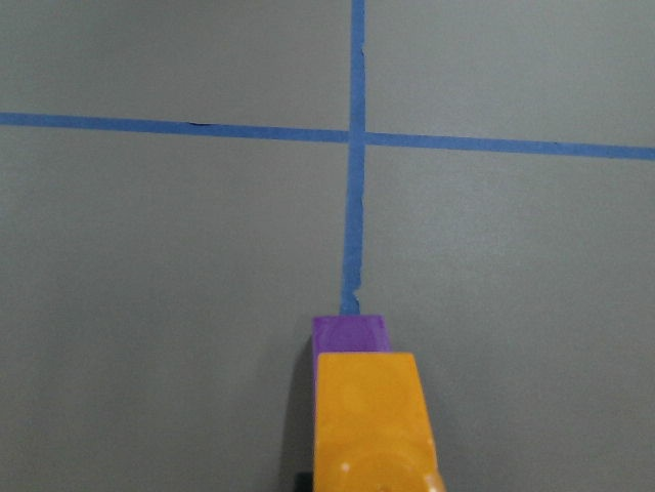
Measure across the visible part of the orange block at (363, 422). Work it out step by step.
Actual size ~ 3.5 cm
Opposite edges: (315, 422), (429, 422)
Size in pixels = 429 - 315 = 114 px
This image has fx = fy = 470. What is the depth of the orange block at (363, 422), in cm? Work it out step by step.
Distance from the camera = focal length * actual size / size in pixels = 470 * 3.5 / 114 = 14.4 cm
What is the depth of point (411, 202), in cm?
26.2
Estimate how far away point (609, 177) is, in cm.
27.4
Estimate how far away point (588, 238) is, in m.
0.252
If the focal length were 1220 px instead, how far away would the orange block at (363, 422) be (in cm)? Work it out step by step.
Distance from the camera = focal length * actual size / size in pixels = 1220 * 3.5 / 114 = 37.5 cm
